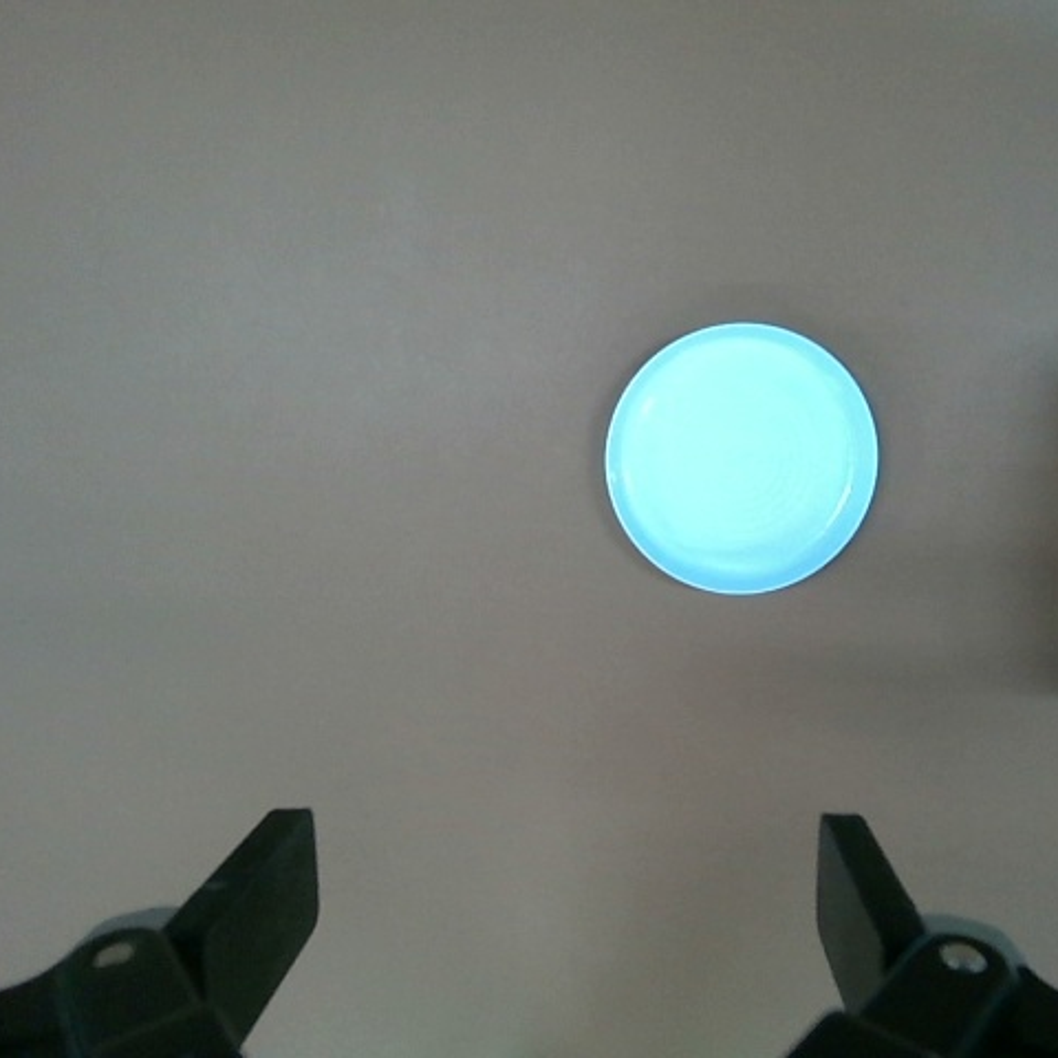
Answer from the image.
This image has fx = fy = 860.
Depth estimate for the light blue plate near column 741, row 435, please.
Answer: I'd say 59.7cm.
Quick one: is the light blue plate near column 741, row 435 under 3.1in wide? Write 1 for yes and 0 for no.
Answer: 0
